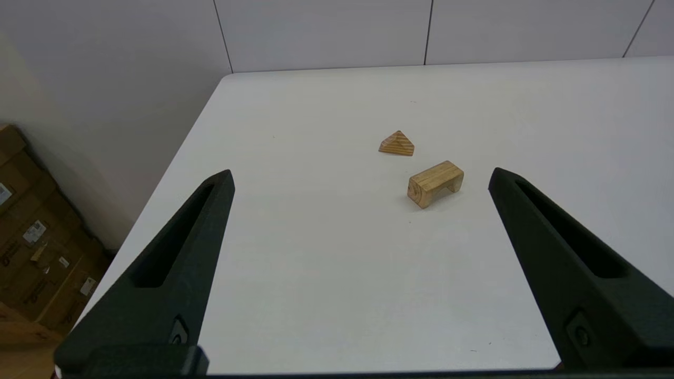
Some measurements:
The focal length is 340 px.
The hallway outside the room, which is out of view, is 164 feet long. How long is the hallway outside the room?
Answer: 164 feet
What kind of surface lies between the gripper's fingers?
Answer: A smooth white tabletop
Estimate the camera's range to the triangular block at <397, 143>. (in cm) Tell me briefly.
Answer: 48.0 centimetres from the camera.
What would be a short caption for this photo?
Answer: Robot gripper facing two small wooden blocks
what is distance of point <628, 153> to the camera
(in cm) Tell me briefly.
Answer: The depth is 45.7 centimetres.
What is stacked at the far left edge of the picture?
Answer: Brown cardboard boxes
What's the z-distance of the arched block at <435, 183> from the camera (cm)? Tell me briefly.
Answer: Roughly 38.6 centimetres from the viewpoint.
